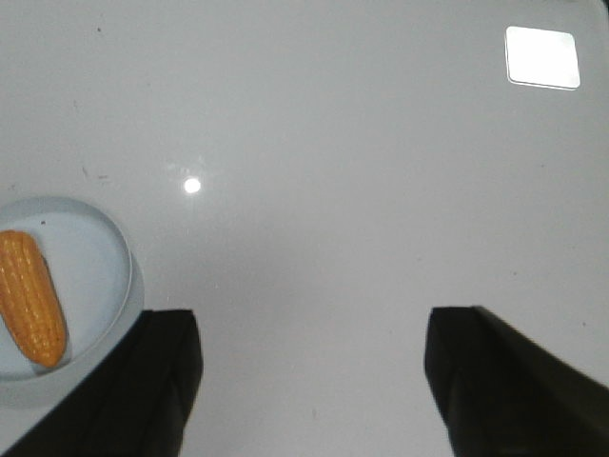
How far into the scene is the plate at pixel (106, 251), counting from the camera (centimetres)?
The camera is 46.9 cm from the plate at pixel (106, 251).
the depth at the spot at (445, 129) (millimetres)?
Maybe 551 mm.
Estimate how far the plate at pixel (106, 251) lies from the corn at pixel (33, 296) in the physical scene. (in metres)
I get 0.076 m.
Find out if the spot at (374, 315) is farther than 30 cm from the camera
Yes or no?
Yes
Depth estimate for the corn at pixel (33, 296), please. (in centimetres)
Roughly 41.4 cm from the viewpoint.
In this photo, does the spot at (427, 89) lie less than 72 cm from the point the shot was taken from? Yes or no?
Yes
